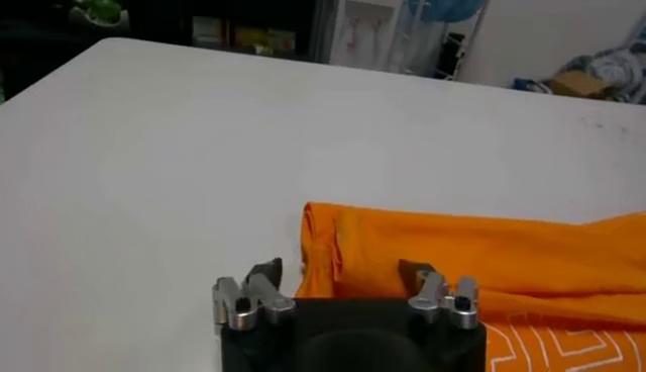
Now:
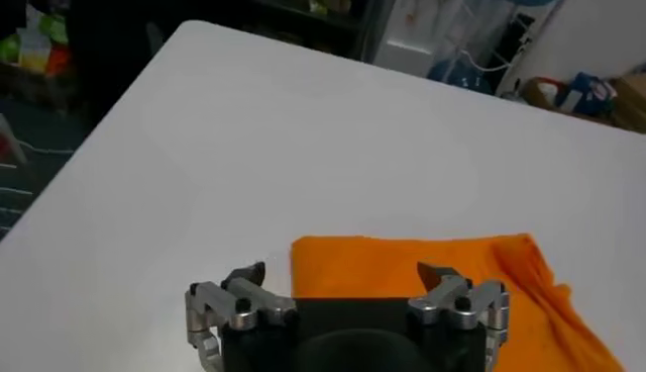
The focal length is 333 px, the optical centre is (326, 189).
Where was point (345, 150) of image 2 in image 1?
[273, 121]
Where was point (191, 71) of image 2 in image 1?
[107, 72]
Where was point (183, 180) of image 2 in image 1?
[85, 154]
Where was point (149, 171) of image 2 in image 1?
[46, 149]
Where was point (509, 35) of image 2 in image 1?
[445, 53]
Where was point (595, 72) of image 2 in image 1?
[529, 76]
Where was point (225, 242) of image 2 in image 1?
[129, 202]
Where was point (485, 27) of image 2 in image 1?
[422, 49]
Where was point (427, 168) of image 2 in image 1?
[361, 130]
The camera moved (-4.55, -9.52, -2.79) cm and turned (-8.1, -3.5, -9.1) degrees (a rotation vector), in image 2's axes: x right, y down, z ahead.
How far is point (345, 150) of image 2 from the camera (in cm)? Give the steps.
In image 1: (273, 121)
Lens distortion: small
Without the rotation = (273, 121) rotated by (8.1, 3.5, 9.1) degrees = (307, 65)
Shift in y = 65 - 150 = -85 px
Pixels from centre = 65 - 189 = -124 px
Depth = (focal length * move down - pixels from centre * move ahead) / shift = (333 * (-9.52) - (-124) * (-2.79)) / (-85) = (-3170.16 - 345.96) / (-85) = -3516.12 / (-85) = 41.4 cm
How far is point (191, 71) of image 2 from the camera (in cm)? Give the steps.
In image 1: (107, 72)
Lens distortion: small
Without the rotation = (107, 72) rotated by (8.1, 3.5, 9.1) degrees = (147, -12)
Shift in y = -12 - 71 = -83 px
Pixels from centre = -12 - 189 = -201 px
Depth = (focal length * move down - pixels from centre * move ahead) / shift = (333 * (-9.52) - (-201) * (-2.79)) / (-83) = (-3170.16 - 560.79) / (-83) = -3730.95 / (-83) = 45.0 cm
